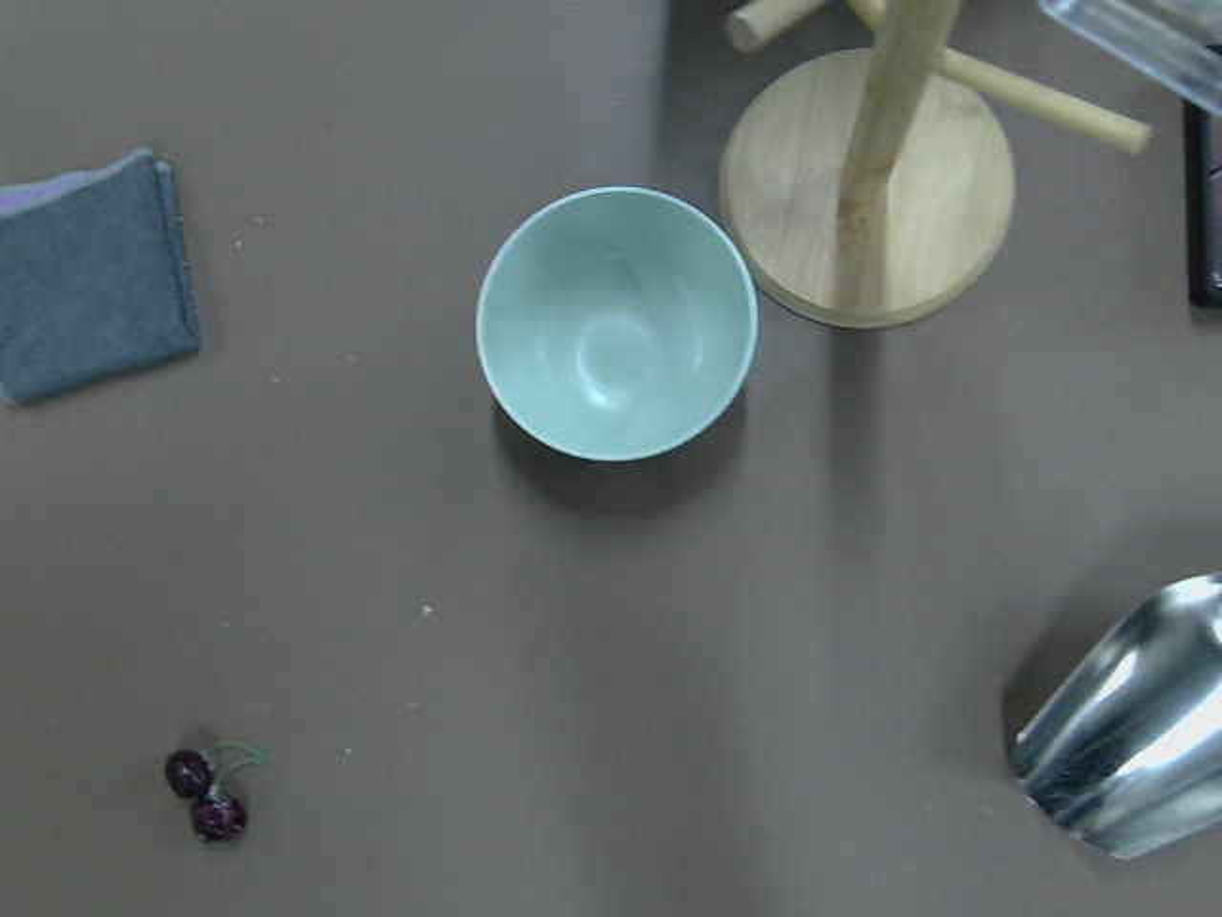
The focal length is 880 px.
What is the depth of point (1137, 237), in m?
0.450
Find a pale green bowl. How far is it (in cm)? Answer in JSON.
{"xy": [617, 300], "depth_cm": 47.1}
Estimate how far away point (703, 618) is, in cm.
45.3
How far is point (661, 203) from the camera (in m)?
0.430
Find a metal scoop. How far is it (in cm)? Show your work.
Location: (1117, 759)
Opposite edges: (1116, 625), (1116, 856)
Apparent span = 856 - 625 = 231 px
True span ~ 10.6 cm
Depth = focal length * true span / apparent span = 880 * 10.6 / 231 = 40.4 cm
